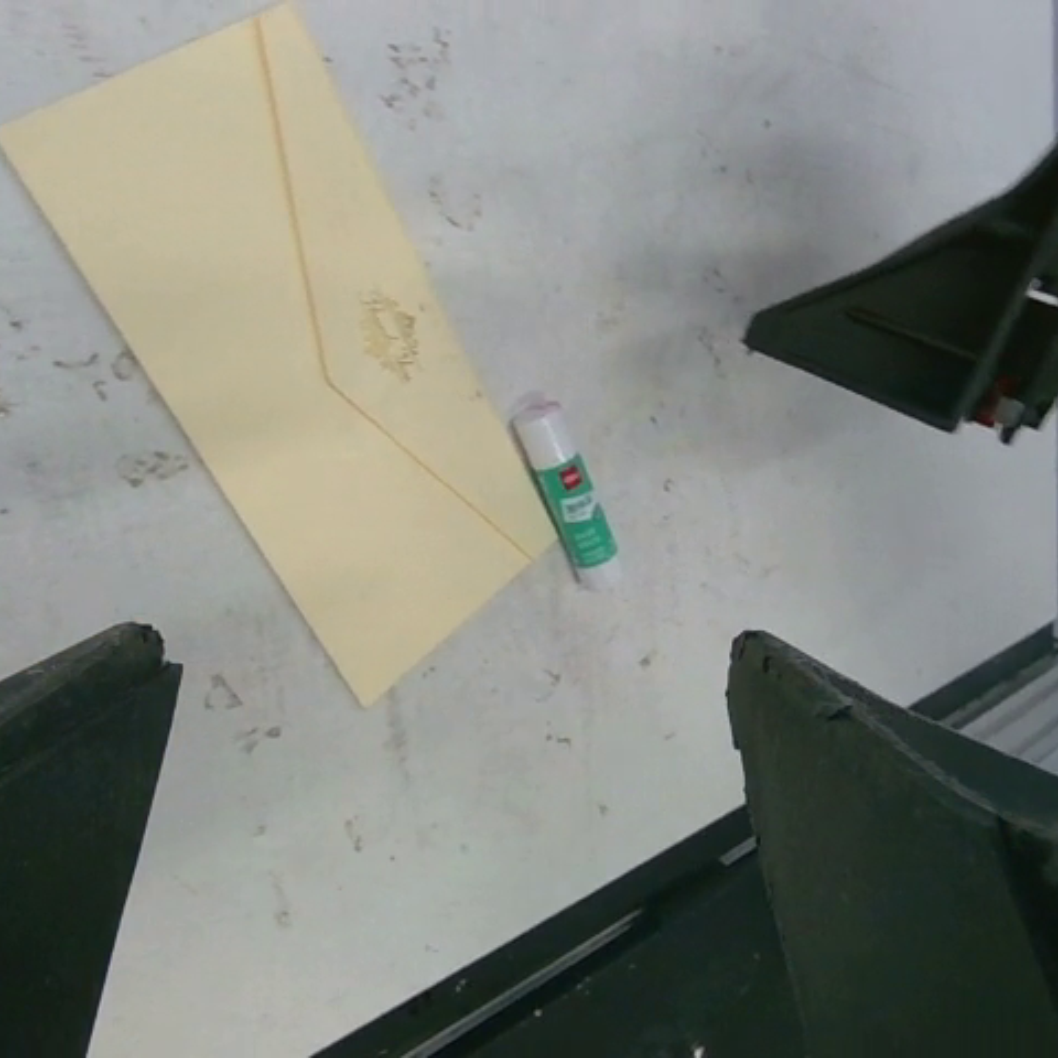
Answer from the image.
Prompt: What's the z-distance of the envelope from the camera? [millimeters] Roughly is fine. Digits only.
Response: 301

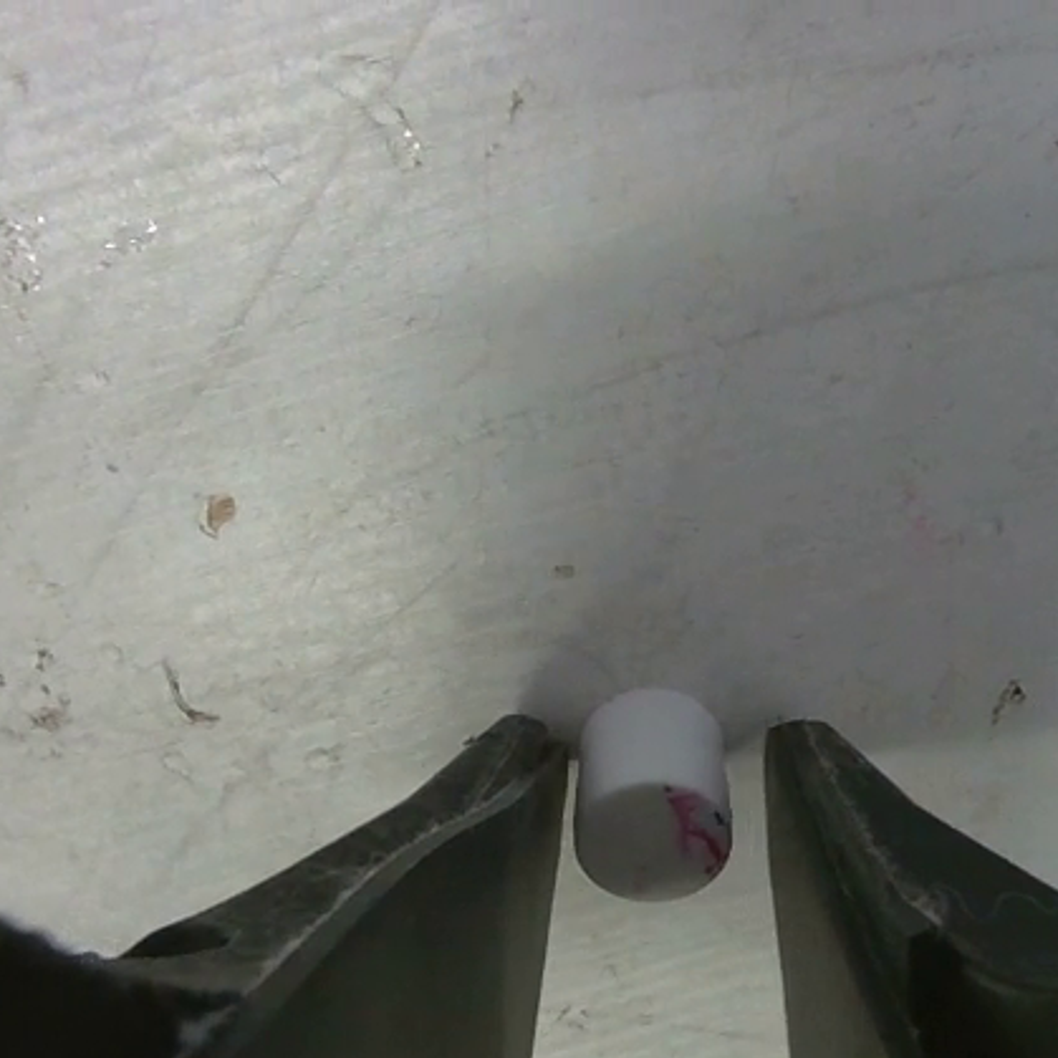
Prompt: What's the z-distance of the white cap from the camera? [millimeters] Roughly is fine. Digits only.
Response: 135

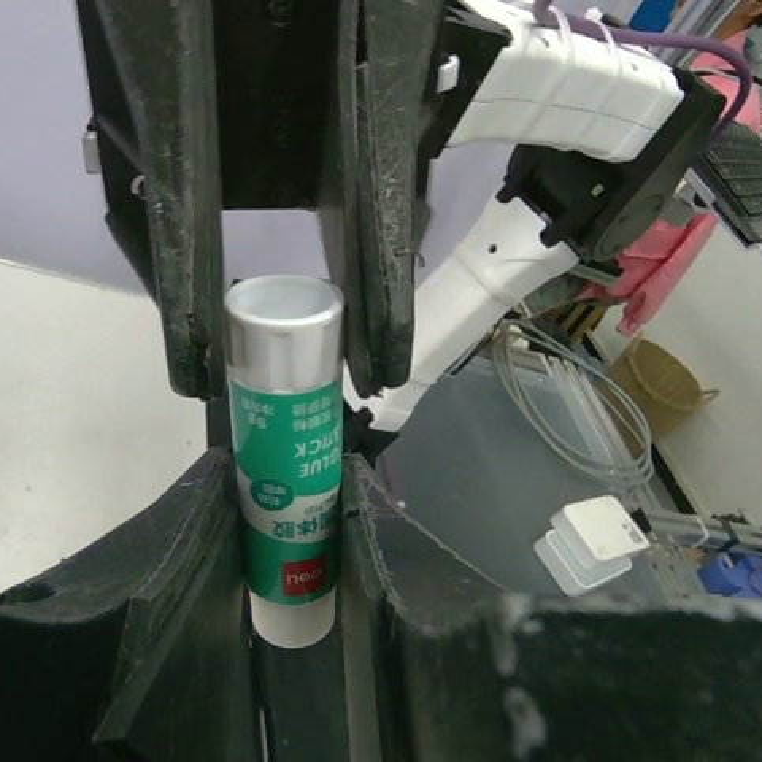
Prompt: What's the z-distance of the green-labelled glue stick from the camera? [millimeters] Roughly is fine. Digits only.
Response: 106

